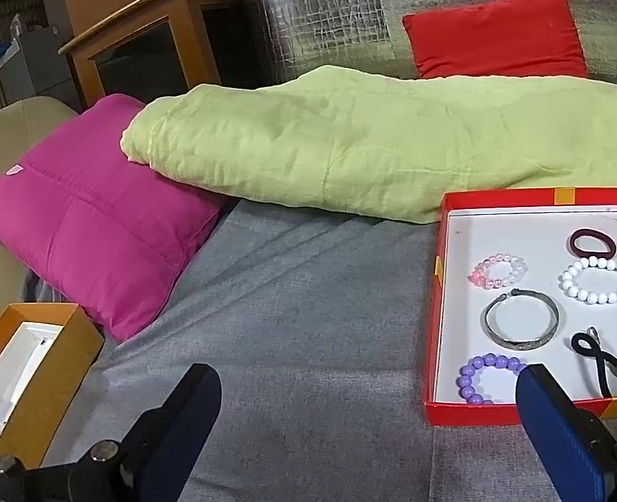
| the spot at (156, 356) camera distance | 37.8 cm |
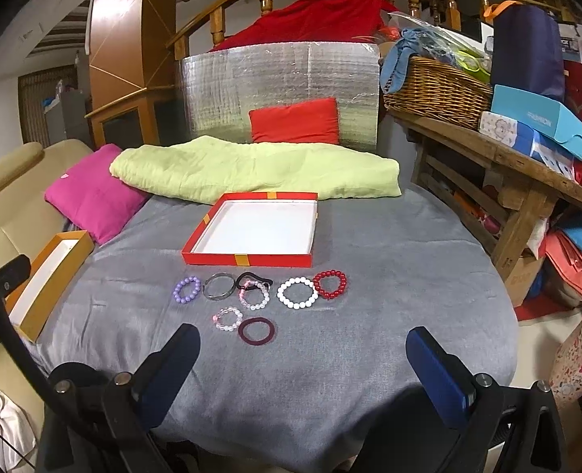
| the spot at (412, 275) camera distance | 41.7 cm |
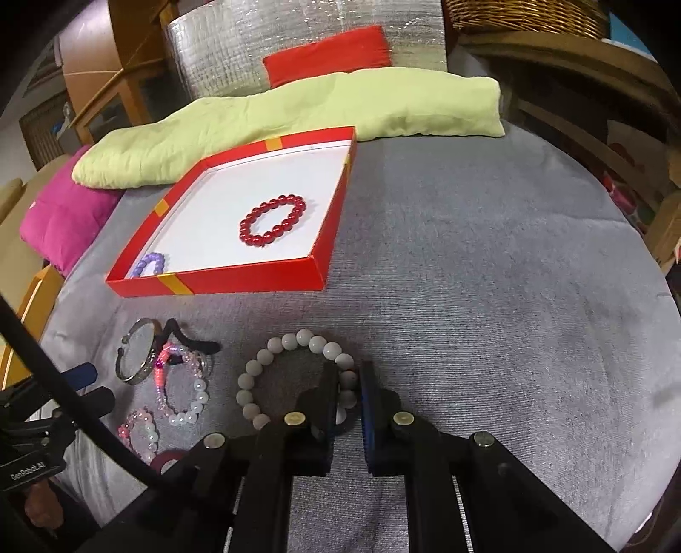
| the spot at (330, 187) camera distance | 24.7 cm |
